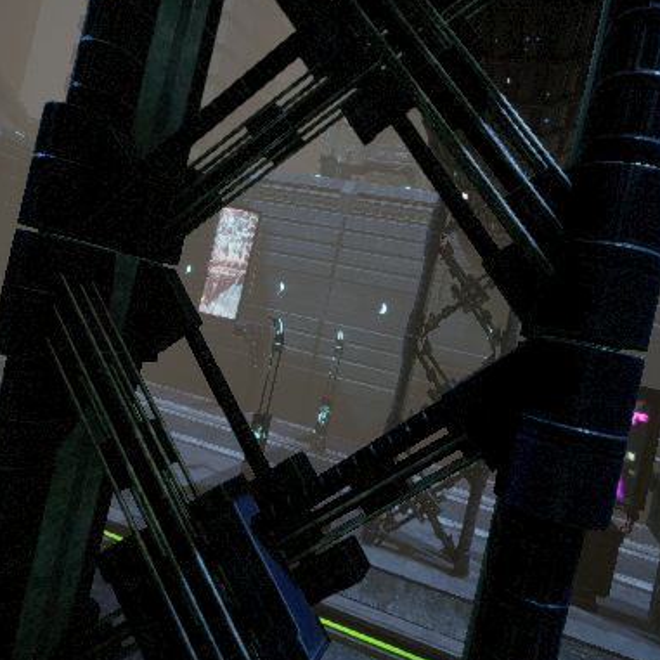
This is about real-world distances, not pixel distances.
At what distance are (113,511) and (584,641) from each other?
39.7 feet

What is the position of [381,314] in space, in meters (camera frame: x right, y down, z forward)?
(2.73, -0.92, 29.94)

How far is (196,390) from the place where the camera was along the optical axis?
32.8 m

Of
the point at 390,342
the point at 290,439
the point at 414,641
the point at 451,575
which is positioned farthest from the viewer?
the point at 390,342

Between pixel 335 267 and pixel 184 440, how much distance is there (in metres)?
13.1

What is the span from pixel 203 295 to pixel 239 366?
15.9ft

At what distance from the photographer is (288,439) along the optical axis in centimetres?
2682

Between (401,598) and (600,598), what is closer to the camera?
(401,598)

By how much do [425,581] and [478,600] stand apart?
13223 millimetres

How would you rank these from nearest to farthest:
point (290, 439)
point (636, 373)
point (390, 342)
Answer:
point (636, 373) < point (290, 439) < point (390, 342)

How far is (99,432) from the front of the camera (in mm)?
3325

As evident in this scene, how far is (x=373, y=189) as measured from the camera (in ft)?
101

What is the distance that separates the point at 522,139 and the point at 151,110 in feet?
6.76

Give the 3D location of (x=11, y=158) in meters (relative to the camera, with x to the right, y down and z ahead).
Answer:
(-21.80, -11.77, 36.77)

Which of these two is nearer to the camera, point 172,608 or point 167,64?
point 172,608

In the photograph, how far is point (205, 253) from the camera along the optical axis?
32.9 m

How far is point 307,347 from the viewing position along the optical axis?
1213 inches

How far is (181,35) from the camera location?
327 cm

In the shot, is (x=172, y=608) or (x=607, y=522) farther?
(x=172, y=608)

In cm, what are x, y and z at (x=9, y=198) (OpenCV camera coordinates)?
(-2224, -919, 3742)

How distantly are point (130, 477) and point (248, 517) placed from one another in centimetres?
58

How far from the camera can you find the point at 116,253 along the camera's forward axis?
3.13 meters

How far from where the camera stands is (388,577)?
14.5 m
